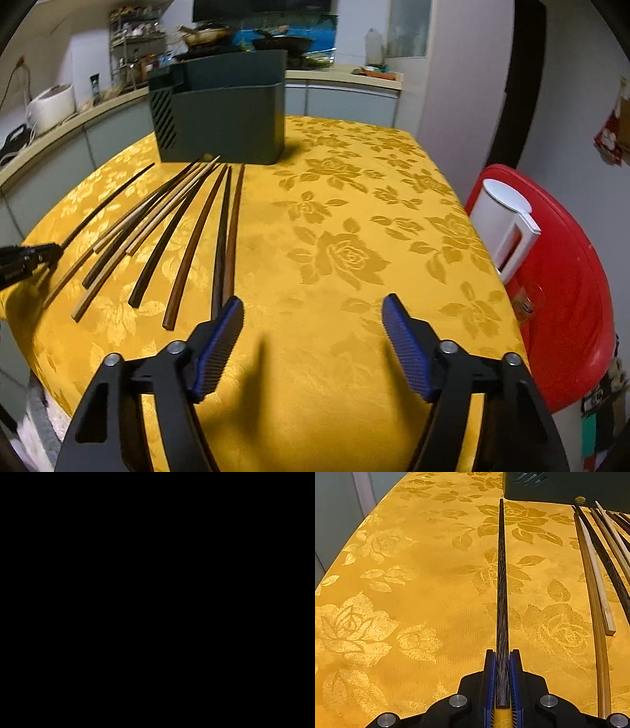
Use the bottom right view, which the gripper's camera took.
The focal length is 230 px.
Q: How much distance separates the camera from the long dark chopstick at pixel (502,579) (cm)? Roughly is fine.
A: 17 cm
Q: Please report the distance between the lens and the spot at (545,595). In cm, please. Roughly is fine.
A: 16 cm
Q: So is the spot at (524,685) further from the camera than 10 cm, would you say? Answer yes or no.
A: no
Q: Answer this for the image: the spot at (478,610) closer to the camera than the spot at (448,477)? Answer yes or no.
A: yes
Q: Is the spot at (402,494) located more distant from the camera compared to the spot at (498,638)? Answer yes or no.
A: yes
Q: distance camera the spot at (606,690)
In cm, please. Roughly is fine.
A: 11 cm
